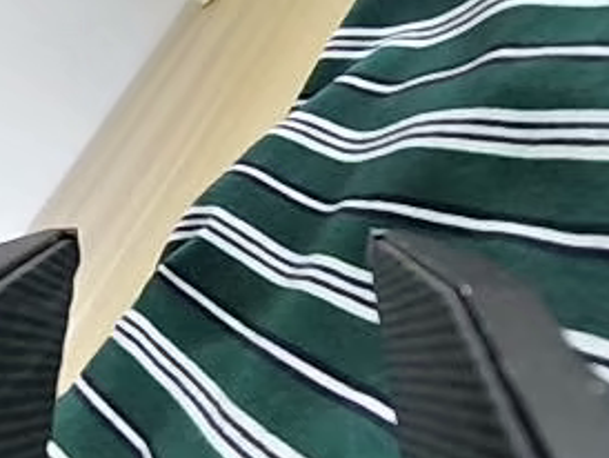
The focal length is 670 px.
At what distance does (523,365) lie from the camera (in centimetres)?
6.8

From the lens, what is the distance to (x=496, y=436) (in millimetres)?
66

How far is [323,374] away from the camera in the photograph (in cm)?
14.7

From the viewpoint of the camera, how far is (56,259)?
0.088m

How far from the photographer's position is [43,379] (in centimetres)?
8.4

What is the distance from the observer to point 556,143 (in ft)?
0.416

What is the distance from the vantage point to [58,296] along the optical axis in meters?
0.090

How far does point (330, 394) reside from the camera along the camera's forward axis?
142 mm

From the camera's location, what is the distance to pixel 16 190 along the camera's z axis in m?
0.653
